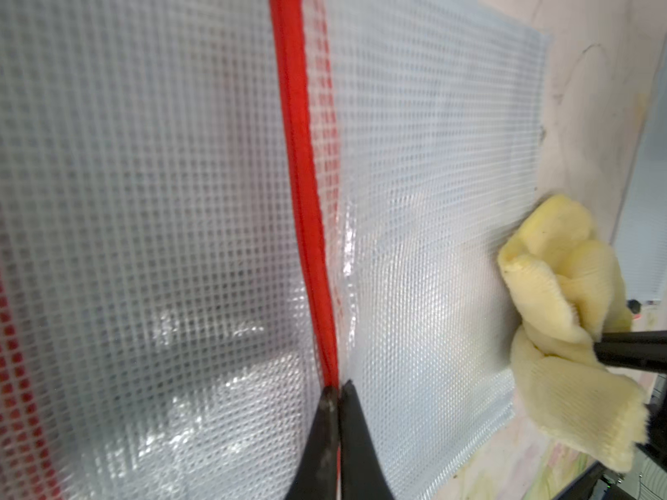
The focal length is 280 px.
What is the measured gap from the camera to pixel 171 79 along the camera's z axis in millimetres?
73

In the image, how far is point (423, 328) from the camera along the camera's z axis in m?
0.141

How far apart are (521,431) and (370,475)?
0.800 feet

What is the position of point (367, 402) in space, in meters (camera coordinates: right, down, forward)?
(0.016, 0.068, 0.135)

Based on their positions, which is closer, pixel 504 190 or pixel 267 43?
pixel 267 43

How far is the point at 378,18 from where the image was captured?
0.092 metres

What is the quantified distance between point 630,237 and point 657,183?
0.060m

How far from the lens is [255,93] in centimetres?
8.2

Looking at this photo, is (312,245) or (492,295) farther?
(492,295)

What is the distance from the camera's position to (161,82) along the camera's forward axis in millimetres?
72

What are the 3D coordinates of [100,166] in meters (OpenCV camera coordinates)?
(-0.058, -0.020, 0.070)

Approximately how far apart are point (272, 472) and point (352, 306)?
0.074 m

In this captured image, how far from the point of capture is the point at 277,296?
10.3cm

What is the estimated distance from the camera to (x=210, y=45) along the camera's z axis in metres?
0.075

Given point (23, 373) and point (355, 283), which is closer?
point (23, 373)

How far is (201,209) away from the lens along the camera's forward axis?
83mm

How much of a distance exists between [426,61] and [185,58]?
3.28 inches

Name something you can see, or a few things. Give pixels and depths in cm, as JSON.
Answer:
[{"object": "crumpled yellow cloth", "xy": [563, 303], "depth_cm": 14.7}]
